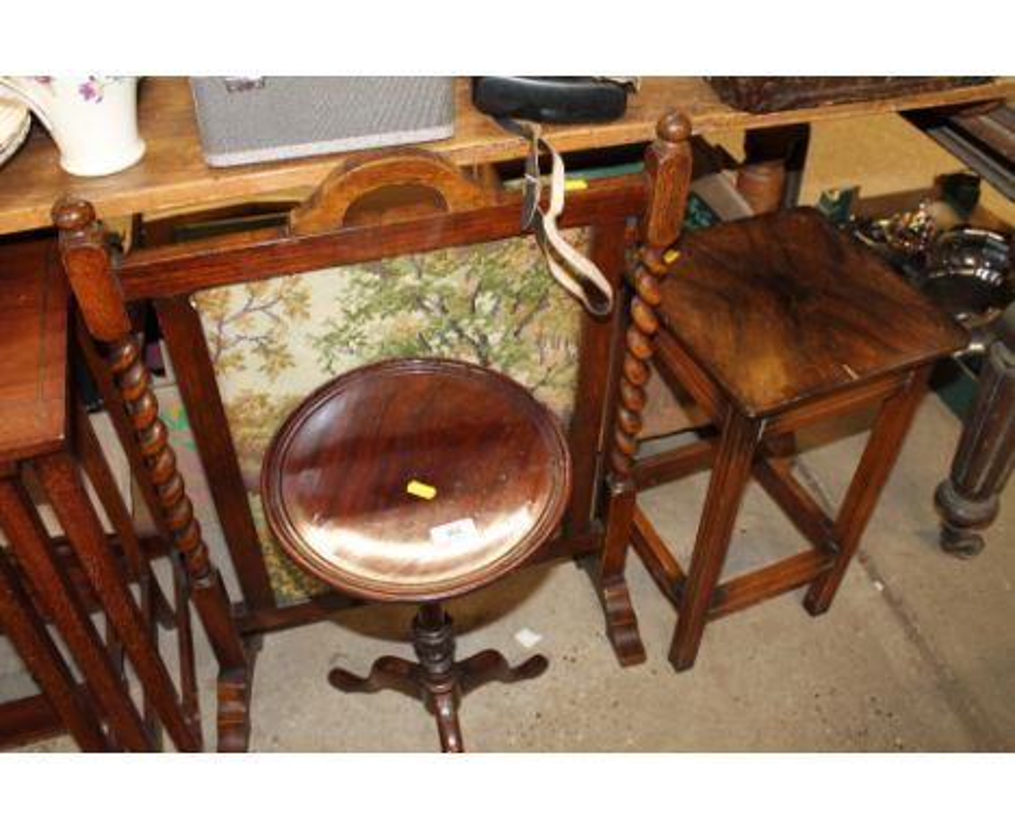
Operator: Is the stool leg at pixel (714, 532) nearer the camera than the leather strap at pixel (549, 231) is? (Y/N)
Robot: N
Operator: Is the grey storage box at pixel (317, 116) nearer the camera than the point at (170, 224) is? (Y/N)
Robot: Y
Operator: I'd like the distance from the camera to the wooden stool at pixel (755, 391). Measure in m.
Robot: Somewhere near 1.85 meters.
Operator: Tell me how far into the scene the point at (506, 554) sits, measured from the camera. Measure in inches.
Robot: Looks like 66 inches.
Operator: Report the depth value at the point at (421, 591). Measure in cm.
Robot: The camera is 164 centimeters from the point at (421, 591).
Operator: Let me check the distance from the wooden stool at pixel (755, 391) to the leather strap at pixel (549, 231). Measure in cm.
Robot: My estimate is 34 centimeters.
